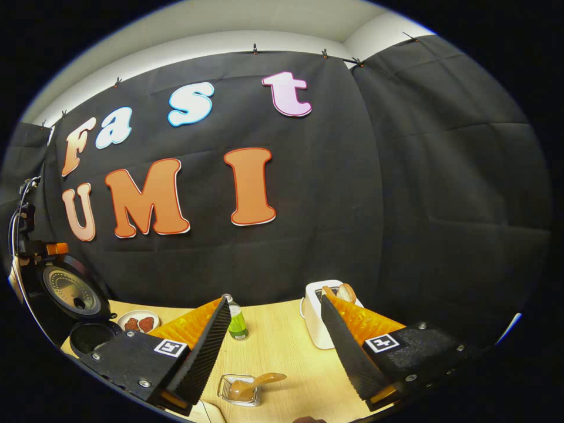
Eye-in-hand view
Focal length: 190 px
the spot at (361, 131) or the spot at (141, 260) nearer camera: the spot at (141, 260)
the spot at (124, 217) camera distance: 21 in
the spot at (132, 304) observed depth: 23 in
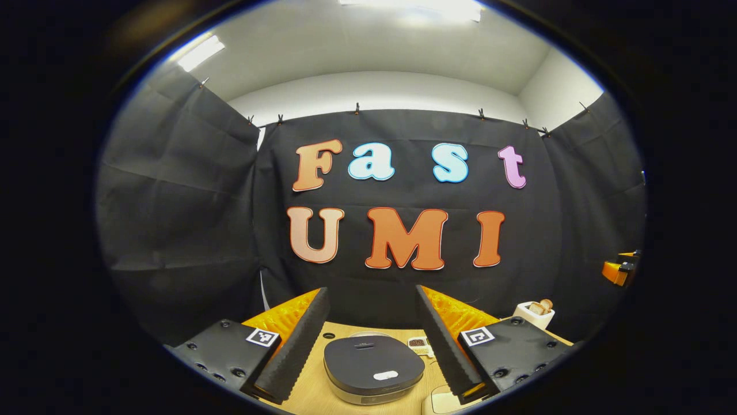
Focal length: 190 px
the spot at (427, 264) or the spot at (265, 309) nearer camera: the spot at (427, 264)
the spot at (348, 79) camera distance: 42 in
the spot at (293, 270) observed depth: 36 in
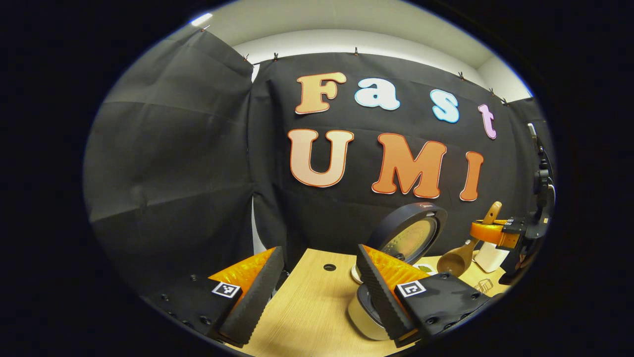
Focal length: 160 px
the spot at (322, 284) or the spot at (245, 222) nearer camera: the spot at (322, 284)
the spot at (440, 169) camera distance: 24 in
the spot at (197, 139) observed depth: 20 in
